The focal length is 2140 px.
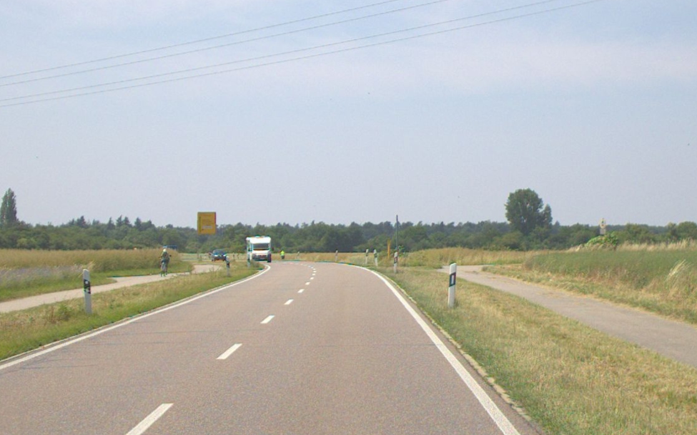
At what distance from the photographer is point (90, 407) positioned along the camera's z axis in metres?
19.8

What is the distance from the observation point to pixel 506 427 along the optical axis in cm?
1729

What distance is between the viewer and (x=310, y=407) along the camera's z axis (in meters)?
19.3

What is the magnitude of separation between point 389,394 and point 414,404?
4.38ft

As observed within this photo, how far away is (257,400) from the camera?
798 inches

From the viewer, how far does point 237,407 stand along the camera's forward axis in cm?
1946

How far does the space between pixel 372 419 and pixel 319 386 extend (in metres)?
4.19

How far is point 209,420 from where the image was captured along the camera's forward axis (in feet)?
59.0

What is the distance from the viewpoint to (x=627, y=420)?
54.9 feet

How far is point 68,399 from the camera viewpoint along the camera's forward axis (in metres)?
20.8

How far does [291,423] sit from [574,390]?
11.9 ft

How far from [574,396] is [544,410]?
1.75ft

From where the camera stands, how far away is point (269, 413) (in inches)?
739

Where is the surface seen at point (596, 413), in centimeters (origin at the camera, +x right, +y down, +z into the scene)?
(204, 160, 1757)

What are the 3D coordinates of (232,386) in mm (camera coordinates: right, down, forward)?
(-1209, 1750, 22346)

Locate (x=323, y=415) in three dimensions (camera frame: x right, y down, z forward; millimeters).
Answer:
(-220, 1715, 18550)
